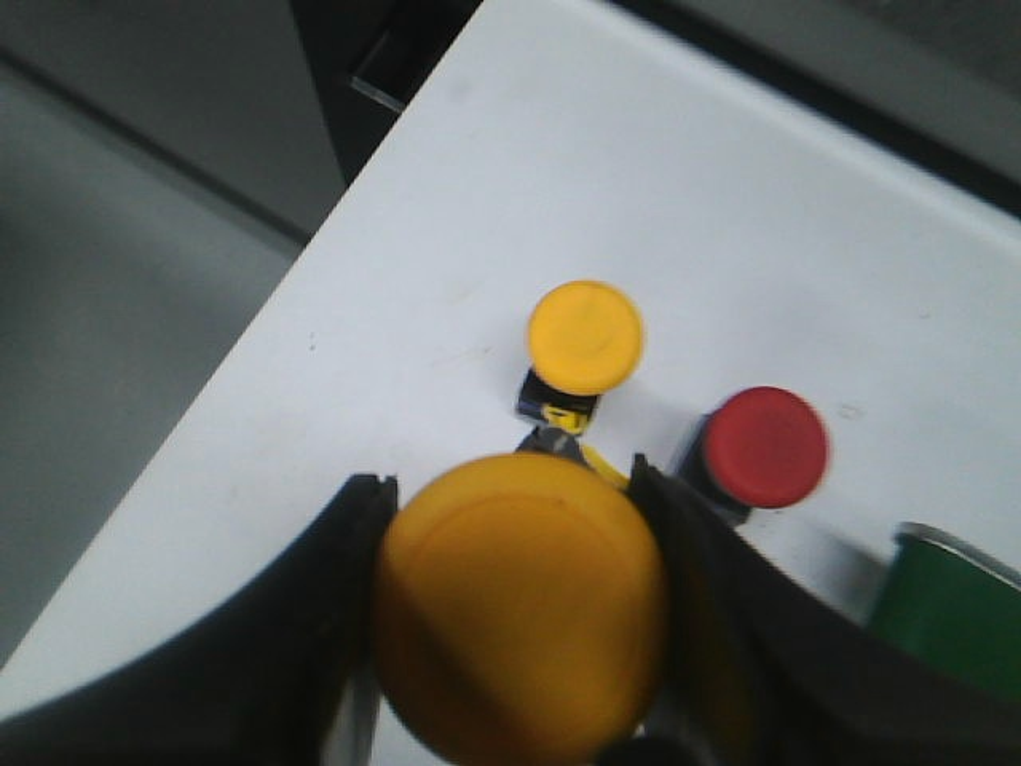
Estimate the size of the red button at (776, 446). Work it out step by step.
Actual size ~ 3.6 cm
Endpoints: (704, 446), (827, 446)
Size in pixels = 827 - 704 = 123 px
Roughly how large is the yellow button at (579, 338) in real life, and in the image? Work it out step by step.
Actual size ~ 3.5 cm
Endpoints: (528, 338), (642, 338)
Size in pixels = 642 - 528 = 114 px
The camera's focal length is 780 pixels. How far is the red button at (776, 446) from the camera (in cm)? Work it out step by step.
Distance from the camera = focal length * actual size / size in pixels = 780 * 3.6 / 123 = 22.8 cm
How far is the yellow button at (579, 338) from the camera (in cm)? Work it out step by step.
Distance from the camera = focal length * actual size / size in pixels = 780 * 3.5 / 114 = 23.9 cm
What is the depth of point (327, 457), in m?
0.303
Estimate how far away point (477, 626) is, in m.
0.099
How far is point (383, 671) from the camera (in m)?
0.102
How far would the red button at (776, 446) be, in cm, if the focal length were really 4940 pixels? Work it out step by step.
Distance from the camera = focal length * actual size / size in pixels = 4940 * 3.6 / 123 = 144.6 cm
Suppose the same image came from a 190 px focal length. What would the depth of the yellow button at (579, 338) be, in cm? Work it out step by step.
Distance from the camera = focal length * actual size / size in pixels = 190 * 3.5 / 114 = 5.8 cm
